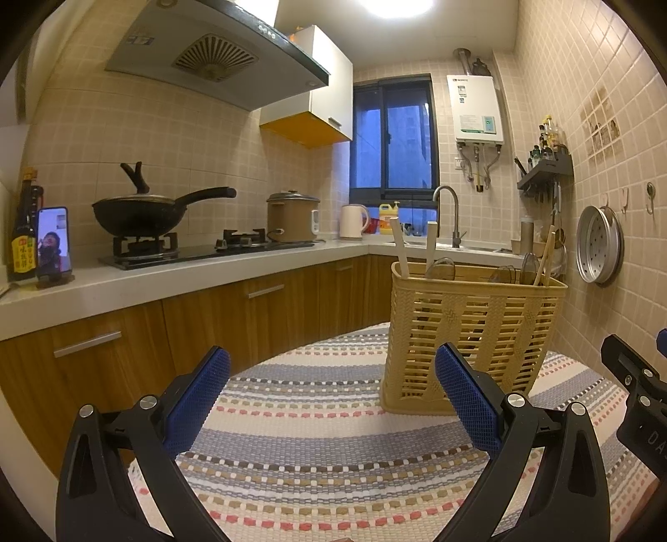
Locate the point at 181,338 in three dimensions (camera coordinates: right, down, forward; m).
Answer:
(-0.313, 0.128, 0.450)

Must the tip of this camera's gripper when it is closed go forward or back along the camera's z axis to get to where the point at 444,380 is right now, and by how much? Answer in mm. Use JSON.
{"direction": "back", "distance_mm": 32}

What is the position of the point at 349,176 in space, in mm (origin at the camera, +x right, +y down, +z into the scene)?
(136, -810, 1992)

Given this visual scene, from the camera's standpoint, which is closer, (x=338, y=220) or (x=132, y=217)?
(x=132, y=217)

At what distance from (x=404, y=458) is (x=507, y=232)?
5.633 ft

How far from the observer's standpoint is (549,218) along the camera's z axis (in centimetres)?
99.2

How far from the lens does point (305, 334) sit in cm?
88.4

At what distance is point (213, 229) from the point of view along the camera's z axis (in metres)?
1.131

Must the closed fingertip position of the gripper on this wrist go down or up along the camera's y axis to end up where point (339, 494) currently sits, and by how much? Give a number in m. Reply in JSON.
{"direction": "down", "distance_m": 0.133}

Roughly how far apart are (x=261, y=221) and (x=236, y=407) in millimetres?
1298

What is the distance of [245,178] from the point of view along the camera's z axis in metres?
1.261

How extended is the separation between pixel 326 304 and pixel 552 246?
34.50 inches

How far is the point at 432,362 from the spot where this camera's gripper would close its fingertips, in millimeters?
136

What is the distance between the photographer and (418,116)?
1.620 metres

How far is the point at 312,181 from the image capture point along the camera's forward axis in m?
1.763

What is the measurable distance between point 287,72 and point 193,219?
0.781 metres

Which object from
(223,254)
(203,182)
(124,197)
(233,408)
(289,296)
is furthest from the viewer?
(203,182)

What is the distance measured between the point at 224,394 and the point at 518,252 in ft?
4.405

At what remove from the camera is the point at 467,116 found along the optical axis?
128.5 centimetres

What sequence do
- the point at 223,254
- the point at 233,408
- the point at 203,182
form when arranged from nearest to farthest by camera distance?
the point at 233,408, the point at 223,254, the point at 203,182

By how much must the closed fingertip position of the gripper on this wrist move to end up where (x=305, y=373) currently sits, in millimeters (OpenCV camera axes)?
(-36, 92, 184)

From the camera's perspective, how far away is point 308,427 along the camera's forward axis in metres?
0.222

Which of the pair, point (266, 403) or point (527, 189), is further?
point (527, 189)

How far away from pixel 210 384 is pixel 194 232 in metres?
1.140

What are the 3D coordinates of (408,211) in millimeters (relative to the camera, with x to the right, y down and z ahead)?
(548, -470, 1781)

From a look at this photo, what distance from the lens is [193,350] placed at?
48.0 cm

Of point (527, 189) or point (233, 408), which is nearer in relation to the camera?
point (233, 408)
